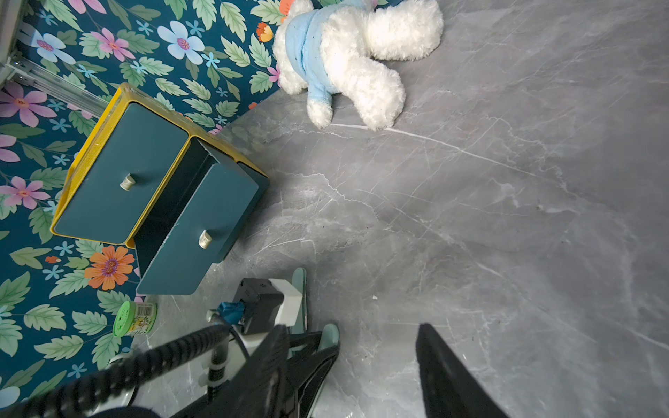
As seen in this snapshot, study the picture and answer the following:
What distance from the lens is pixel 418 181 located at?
0.960ft

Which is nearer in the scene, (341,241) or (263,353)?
(263,353)

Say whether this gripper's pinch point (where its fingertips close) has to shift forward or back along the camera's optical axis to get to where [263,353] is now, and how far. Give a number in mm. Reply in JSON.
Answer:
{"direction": "back", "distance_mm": 20}

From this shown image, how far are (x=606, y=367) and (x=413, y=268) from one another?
149 mm

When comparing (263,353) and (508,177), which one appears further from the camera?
(508,177)

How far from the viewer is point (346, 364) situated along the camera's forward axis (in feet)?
0.862

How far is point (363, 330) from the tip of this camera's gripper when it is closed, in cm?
19.1

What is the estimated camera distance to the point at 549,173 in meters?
0.221

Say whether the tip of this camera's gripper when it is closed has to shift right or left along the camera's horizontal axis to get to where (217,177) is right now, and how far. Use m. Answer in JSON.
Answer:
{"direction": "left", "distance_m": 0.163}

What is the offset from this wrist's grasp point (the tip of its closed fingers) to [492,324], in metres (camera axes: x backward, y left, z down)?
(-0.111, -0.129, 0.048)

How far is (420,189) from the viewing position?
28.8 centimetres

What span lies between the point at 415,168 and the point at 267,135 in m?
0.381

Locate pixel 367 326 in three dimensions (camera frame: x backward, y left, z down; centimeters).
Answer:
(-26.4, -2.5, 13.0)

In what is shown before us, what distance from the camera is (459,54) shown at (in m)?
0.325

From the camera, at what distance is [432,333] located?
0.086 metres

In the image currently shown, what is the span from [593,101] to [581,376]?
0.735 feet

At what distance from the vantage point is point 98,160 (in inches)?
11.33

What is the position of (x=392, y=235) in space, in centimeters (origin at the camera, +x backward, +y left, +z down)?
(-28.7, -5.8, 3.6)

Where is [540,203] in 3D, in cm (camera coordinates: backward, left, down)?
(-21.7, -18.1, 0.0)

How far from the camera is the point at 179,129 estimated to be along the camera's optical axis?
330 millimetres

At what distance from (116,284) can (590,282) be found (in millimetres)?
911

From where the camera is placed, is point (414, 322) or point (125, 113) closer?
point (414, 322)

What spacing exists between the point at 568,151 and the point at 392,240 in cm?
18.6

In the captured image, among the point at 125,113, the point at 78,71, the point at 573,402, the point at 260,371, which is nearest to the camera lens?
the point at 260,371

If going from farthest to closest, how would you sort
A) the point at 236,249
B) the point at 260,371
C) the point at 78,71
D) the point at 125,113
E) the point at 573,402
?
1. the point at 78,71
2. the point at 236,249
3. the point at 125,113
4. the point at 573,402
5. the point at 260,371

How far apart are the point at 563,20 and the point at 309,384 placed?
0.458 m

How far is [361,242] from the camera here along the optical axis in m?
0.306
